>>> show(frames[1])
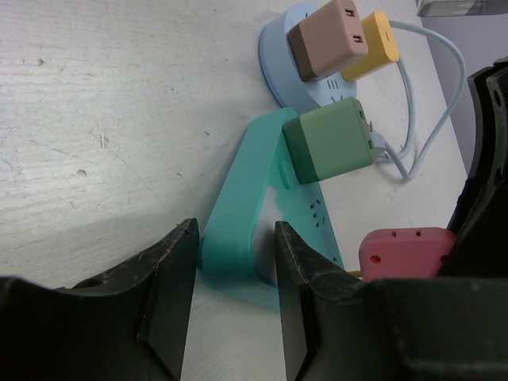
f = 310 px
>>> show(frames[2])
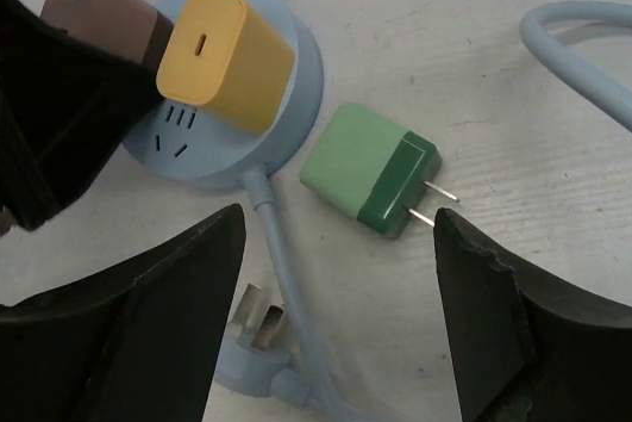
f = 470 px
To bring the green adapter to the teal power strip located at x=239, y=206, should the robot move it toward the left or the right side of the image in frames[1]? left
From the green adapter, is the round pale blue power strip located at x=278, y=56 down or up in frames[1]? up
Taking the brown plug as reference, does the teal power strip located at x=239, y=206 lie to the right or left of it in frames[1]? left
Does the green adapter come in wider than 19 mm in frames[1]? yes
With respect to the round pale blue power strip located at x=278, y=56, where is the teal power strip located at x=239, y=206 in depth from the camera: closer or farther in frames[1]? closer
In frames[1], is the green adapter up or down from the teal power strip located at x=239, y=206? up
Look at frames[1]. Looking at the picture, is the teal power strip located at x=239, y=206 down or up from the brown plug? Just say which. down
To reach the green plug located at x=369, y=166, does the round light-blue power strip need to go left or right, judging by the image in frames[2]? right
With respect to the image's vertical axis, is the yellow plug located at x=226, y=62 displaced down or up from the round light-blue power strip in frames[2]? up
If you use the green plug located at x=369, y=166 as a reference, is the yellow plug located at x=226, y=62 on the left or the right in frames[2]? left
